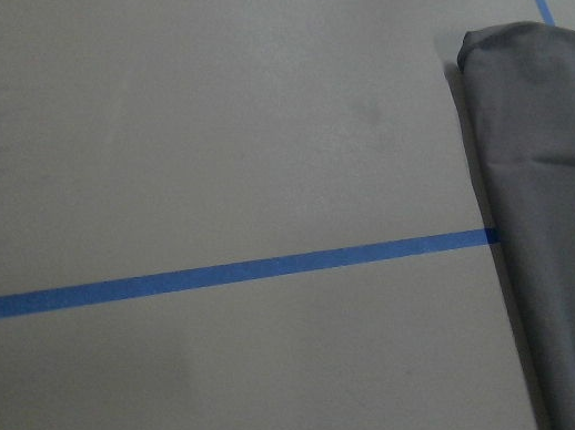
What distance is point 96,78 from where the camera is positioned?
11.23 inches

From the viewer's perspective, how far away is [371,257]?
11.39 inches

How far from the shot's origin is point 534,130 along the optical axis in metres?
0.354

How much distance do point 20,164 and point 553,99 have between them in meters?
0.348

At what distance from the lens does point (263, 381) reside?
252 millimetres

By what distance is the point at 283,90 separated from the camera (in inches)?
12.31

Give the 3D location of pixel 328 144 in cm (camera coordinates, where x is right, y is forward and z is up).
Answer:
(2.4, 30.8, 4.2)

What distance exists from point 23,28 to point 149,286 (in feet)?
0.521

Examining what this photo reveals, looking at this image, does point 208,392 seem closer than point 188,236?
Yes

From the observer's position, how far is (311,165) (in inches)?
11.81

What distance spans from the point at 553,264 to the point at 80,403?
277 mm

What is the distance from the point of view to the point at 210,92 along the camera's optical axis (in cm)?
30.0

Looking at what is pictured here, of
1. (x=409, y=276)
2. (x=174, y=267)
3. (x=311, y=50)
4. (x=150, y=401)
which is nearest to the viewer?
(x=150, y=401)

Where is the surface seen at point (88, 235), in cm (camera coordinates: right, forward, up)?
(-9.7, 25.6, -1.0)

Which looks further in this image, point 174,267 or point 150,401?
point 174,267

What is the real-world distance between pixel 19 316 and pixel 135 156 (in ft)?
0.312

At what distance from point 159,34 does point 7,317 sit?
0.174 meters

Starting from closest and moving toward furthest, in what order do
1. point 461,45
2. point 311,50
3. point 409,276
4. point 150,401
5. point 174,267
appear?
point 150,401 → point 174,267 → point 409,276 → point 311,50 → point 461,45

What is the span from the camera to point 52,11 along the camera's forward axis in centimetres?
29.2

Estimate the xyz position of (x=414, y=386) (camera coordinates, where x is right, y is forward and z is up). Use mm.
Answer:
(67, 270, -90)

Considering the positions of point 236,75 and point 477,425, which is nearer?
point 477,425

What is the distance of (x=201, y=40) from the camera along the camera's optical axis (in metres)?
0.310

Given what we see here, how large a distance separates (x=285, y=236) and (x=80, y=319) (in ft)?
0.357
